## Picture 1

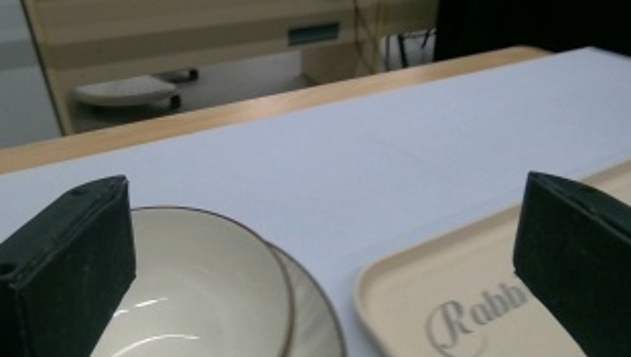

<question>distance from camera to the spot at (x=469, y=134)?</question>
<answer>16.7 inches.</answer>
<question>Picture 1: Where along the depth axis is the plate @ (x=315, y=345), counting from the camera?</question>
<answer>7.8 inches.</answer>
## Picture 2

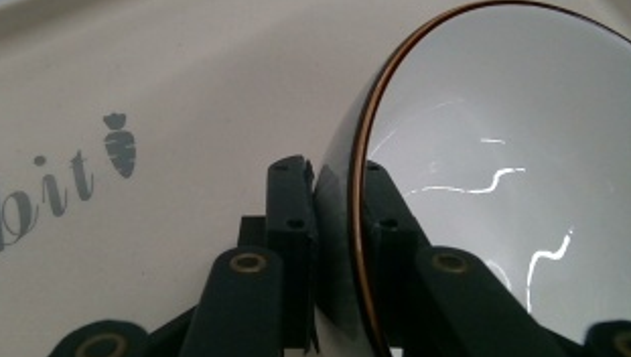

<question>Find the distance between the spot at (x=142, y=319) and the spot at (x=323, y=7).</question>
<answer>5.0 inches.</answer>
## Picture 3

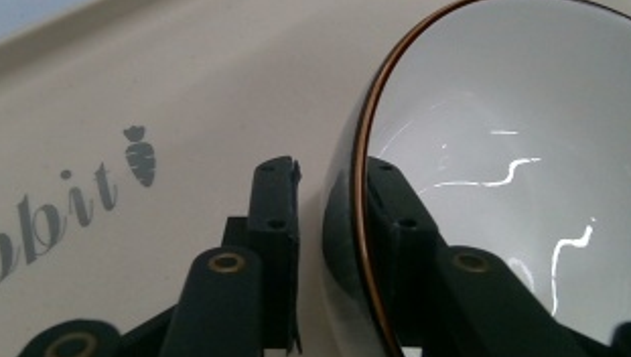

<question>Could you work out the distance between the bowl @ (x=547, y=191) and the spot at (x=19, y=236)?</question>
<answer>5.9 inches.</answer>
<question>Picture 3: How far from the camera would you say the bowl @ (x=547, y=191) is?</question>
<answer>5.4 inches.</answer>
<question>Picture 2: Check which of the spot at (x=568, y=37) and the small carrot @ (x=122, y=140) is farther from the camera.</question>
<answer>The small carrot @ (x=122, y=140).</answer>
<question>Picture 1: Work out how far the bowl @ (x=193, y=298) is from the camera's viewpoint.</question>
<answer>9.2 inches.</answer>
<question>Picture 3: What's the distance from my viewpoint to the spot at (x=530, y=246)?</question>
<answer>5.7 inches.</answer>
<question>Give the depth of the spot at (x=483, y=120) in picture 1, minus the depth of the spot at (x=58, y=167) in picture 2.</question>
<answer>13.3 inches.</answer>
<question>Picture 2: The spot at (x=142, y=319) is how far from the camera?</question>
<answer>4.4 inches.</answer>
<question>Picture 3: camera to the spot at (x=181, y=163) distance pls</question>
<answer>5.2 inches.</answer>
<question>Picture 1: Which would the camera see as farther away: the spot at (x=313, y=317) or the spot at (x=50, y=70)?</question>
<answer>The spot at (x=50, y=70).</answer>
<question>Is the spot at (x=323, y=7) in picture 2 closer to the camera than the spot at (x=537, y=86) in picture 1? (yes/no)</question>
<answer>Yes.</answer>
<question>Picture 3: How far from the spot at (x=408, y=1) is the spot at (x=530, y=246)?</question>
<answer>4.3 inches.</answer>
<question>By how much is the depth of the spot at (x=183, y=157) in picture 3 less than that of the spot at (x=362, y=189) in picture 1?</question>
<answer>8.2 inches.</answer>
